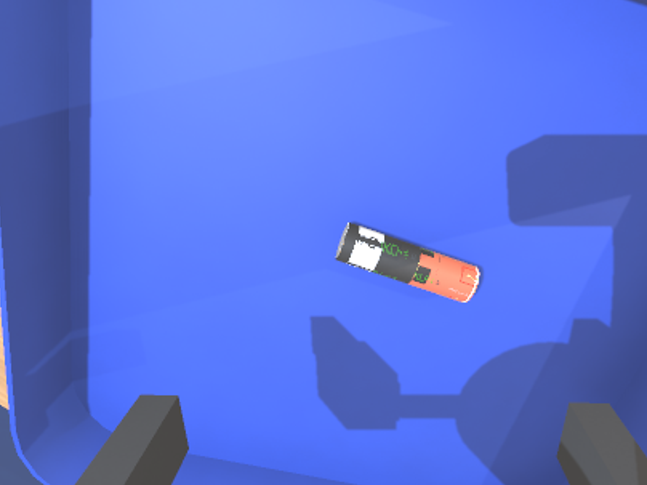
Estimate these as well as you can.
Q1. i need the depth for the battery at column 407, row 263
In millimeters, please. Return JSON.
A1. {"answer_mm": 199}

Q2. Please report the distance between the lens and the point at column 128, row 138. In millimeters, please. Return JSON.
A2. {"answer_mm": 208}

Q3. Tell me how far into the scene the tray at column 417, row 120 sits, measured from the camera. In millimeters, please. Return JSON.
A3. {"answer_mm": 195}

